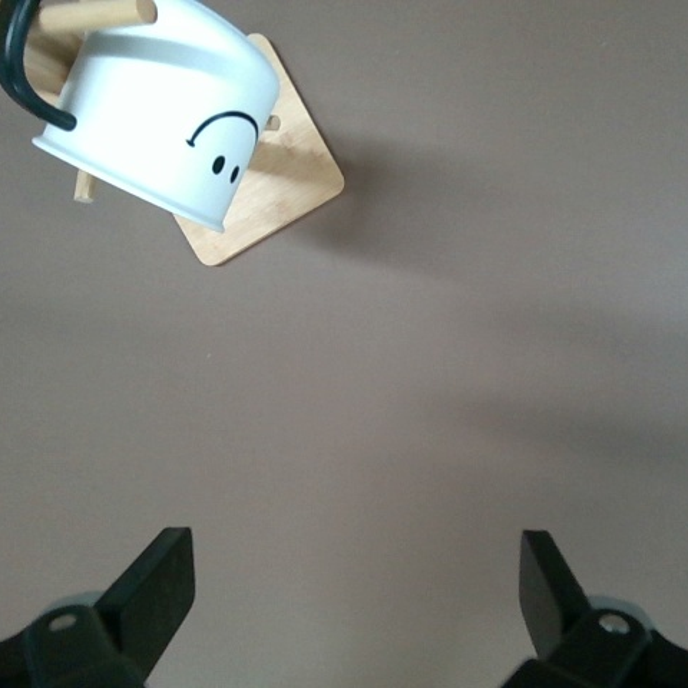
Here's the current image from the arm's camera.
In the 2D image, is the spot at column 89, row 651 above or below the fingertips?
Below
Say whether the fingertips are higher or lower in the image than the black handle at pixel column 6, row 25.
Lower
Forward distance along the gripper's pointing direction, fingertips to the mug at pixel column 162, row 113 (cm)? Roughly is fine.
9 cm
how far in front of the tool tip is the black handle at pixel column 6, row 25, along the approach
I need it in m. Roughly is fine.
0.06 m
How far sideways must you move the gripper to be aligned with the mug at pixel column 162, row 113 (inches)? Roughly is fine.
4 in left
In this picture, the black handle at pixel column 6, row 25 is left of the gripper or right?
Left
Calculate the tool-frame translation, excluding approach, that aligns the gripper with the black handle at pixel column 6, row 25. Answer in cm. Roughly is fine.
14 cm left; 18 cm up
